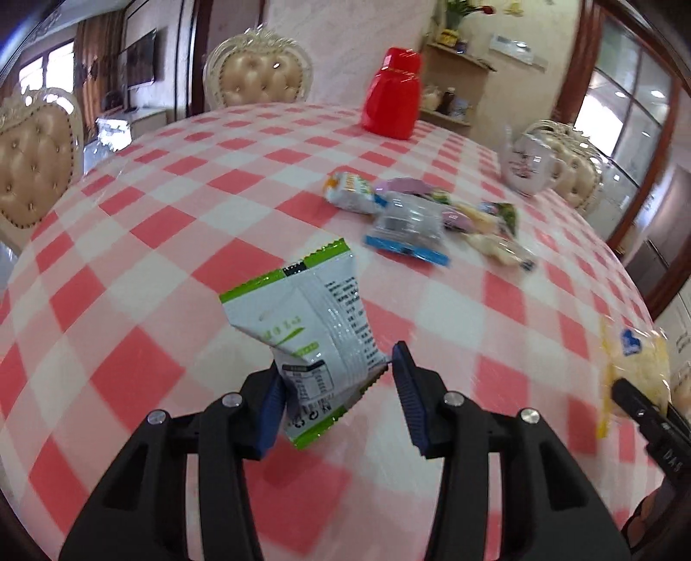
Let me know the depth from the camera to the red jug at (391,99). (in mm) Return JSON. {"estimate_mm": 479}
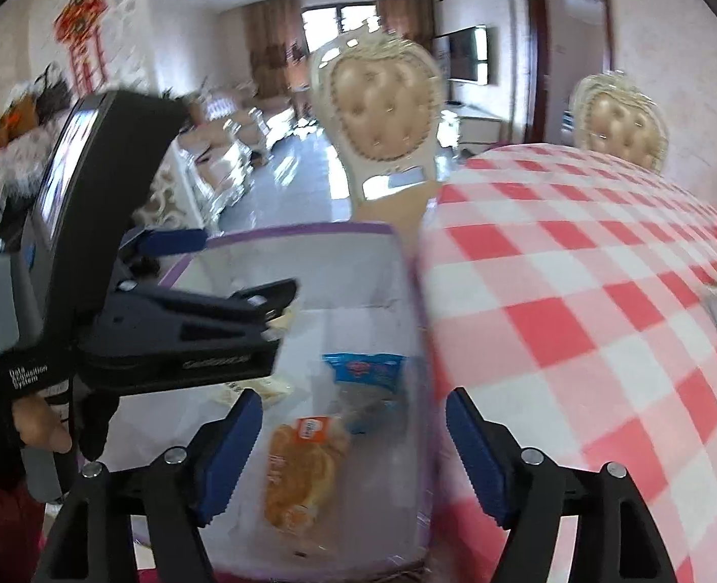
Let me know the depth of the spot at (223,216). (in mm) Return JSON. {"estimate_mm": 2231}
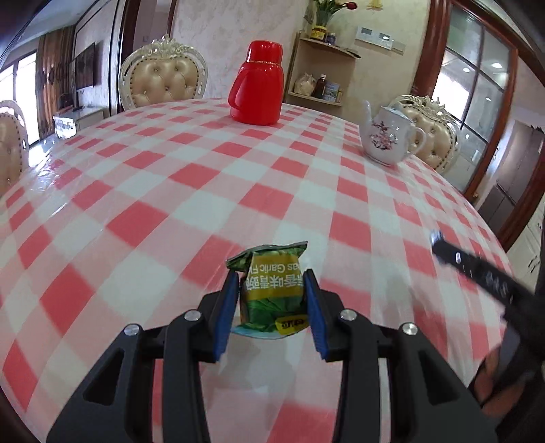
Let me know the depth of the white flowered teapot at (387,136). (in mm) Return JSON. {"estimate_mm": 410}
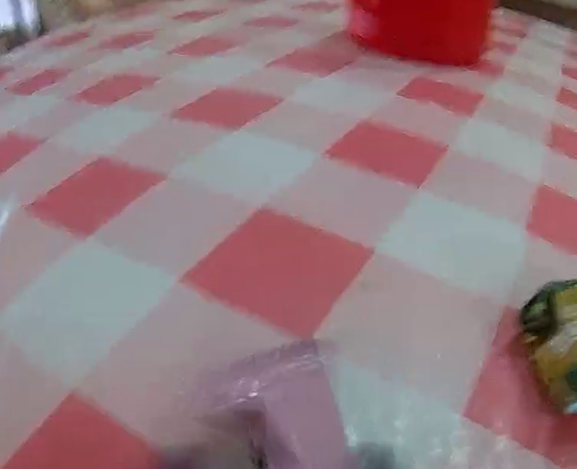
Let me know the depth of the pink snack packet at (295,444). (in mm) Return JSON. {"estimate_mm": 102}
